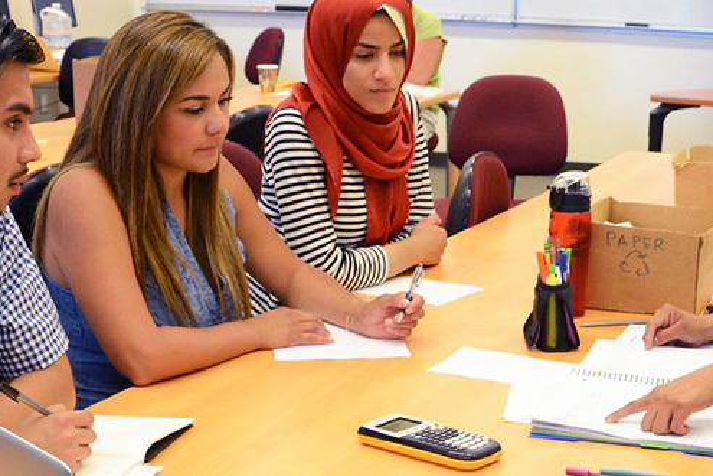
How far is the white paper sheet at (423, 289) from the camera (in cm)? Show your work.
Opposite edges: (356, 291), (481, 289)
True size ~ 23.8 cm
Apparent size = sqrt((481 - 356)**2 + (291 - 289)**2) = 125 px
Focal length ~ 1280 px
Depth = focal length * true size / apparent size = 1280 * 23.8 / 125 = 243.7 cm
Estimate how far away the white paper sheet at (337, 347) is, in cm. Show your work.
Opposite edges: (273, 351), (408, 347)
True size ~ 21.4 cm
Apparent size = sqrt((408 - 273)**2 + (351 - 347)**2) = 135 px
Depth = focal length * true size / apparent size = 1280 * 21.4 / 135 = 202.9 cm
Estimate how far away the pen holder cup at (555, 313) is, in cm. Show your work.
Opposite edges: (550, 284), (550, 353)
True size ~ 10.9 cm
Apparent size = 353 - 284 = 69 px
Depth = focal length * true size / apparent size = 1280 * 10.9 / 69 = 202.2 cm
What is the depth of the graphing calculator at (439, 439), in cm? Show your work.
Opposite edges: (362, 424), (498, 460)
True size ~ 17.4 cm
Apparent size = sqrt((498 - 362)**2 + (460 - 424)**2) = 141 px
Depth = focal length * true size / apparent size = 1280 * 17.4 / 141 = 158.0 cm
